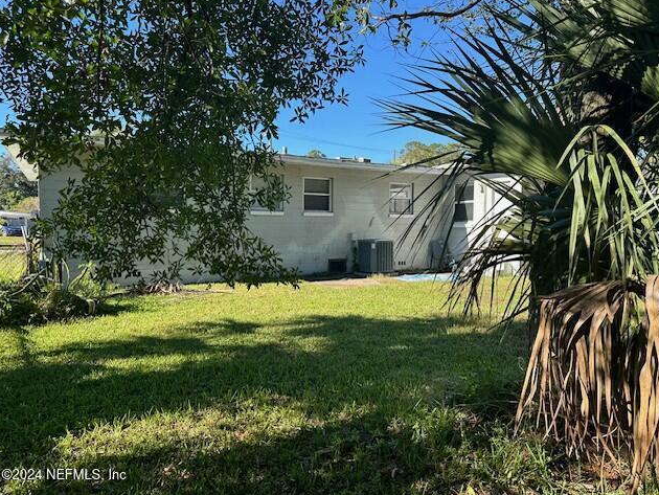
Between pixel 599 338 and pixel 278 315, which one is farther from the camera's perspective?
pixel 278 315

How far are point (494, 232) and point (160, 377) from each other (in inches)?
136

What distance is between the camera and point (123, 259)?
3.32 m

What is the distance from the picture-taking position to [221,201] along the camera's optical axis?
3399mm

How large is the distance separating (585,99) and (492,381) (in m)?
2.15

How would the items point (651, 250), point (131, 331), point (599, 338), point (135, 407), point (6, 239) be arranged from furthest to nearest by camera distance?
point (6, 239) > point (131, 331) > point (135, 407) > point (651, 250) > point (599, 338)

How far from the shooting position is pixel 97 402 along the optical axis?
411cm

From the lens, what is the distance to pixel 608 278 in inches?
98.3

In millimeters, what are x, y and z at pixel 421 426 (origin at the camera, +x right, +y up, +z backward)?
(604, -1182, -3255)

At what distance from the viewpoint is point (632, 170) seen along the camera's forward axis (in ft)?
9.15

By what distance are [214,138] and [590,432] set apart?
267 cm

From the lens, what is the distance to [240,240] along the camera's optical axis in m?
3.36

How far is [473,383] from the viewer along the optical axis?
3.72 metres

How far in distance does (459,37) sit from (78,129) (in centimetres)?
212

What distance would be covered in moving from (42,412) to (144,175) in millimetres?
2477

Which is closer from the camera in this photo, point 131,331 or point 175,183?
point 175,183

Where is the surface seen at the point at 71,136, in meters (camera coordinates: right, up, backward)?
(-1.21, 0.52, -2.31)

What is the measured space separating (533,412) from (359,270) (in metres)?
11.2

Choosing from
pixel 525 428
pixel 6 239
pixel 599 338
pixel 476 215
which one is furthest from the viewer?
pixel 6 239

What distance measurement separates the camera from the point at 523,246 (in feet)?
10.0

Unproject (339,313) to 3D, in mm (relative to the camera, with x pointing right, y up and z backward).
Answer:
(165, -1100, -8214)

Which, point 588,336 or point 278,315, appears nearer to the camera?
point 588,336

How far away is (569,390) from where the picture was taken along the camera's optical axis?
7.48ft
